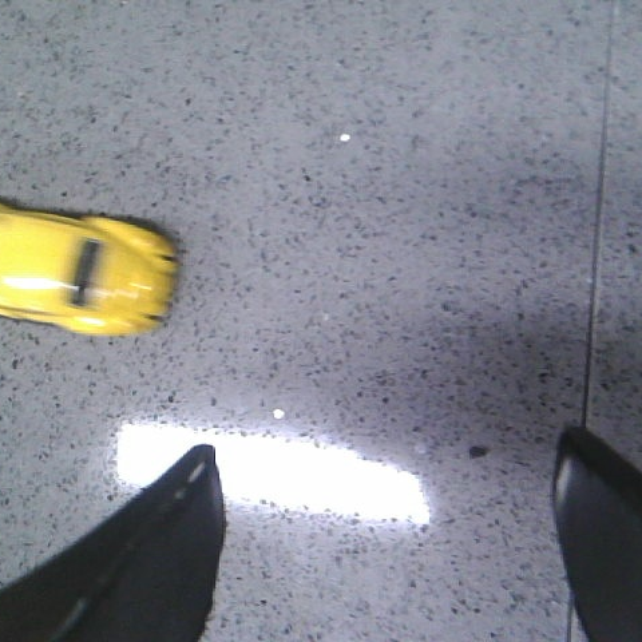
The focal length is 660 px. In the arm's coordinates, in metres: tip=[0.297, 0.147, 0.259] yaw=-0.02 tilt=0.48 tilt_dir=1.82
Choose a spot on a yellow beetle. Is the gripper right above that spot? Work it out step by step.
Yellow beetle: pixel (94, 274)
Spot straight below the gripper: (448, 422)
Offset right in the image ≈ -0.135 m
Offset up in the image ≈ 0.060 m
Image right, in the arm's axes = (cos(yaw), sin(yaw)) = (cos(-0.02), sin(-0.02)) = (1.000, -0.020)
Image up, in the arm's axes = (-sin(yaw), cos(yaw)) = (0.020, 1.000)
Move = offset right * image right + offset up * image up = -0.135 * (1.000, -0.020) + 0.060 * (0.020, 1.000) = (-0.134, 0.063) m
Goal = tip + move = (0.297, 0.147) + (-0.134, 0.063) = (0.163, 0.210) m
Length of the move = sqrt((-0.134)^2 + 0.063^2) = 0.148 m
Lined up (within 0.02 m)? 0.148 >= 0.02, so no
